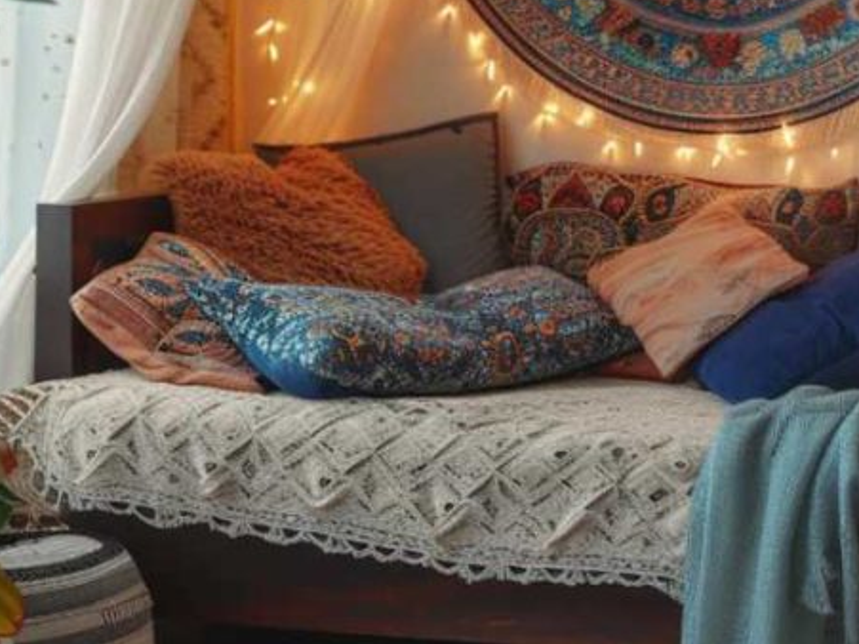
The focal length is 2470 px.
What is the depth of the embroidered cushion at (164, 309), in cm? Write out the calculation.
Edge pixels: (71, 297), (262, 390)
Physical span ≈ 37.6 cm
Apparent span = √((262 − 71)² + (390 − 297)²) = 212 px
Distance = focal length × physical span / apparent span = 2470 × 37.6 / 212 = 438.1 cm
